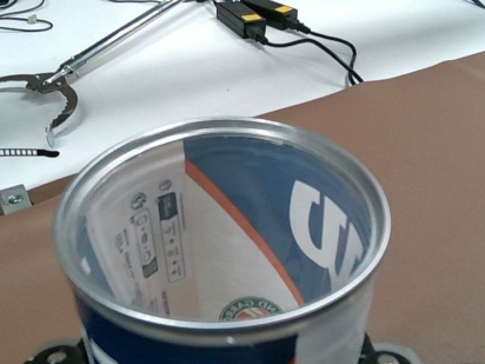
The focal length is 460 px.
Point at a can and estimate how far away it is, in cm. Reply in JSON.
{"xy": [220, 243], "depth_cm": 15.9}
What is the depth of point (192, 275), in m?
0.161
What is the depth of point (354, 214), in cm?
12.8
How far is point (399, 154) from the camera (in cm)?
50.4
